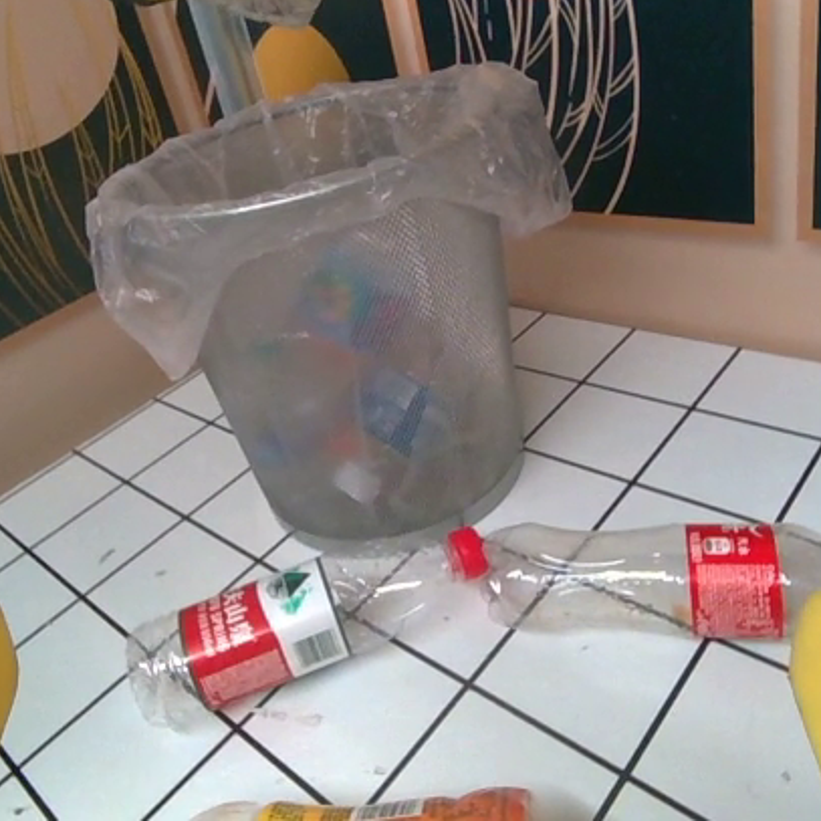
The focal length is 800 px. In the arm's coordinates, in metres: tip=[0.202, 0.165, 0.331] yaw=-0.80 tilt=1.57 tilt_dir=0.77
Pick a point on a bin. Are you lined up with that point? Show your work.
Bin: pixel (343, 317)
Spot straight below the gripper: below the picture
Gap right in the picture ≈ -0.053 m
Gap up in the picture ≈ 0.357 m
Picture right, in the arm's axes = (cos(yaw), sin(yaw)) = (cos(-0.80), sin(-0.80)) = (0.697, -0.717)
Picture up, in the arm's axes = (-sin(yaw), cos(yaw)) = (0.717, 0.697)
Move = gap right * picture right + gap up * picture up = -0.053 * (0.697, -0.717) + 0.357 * (0.717, 0.697) = (0.219, 0.287) m
Goal = tip + move = (0.202, 0.165) + (0.219, 0.287) = (0.421, 0.452) m
Length of the move = sqrt(0.219^2 + 0.287^2) = 0.361 m
Lined up (within 0.02 m)? 0.361 >= 0.02, so no
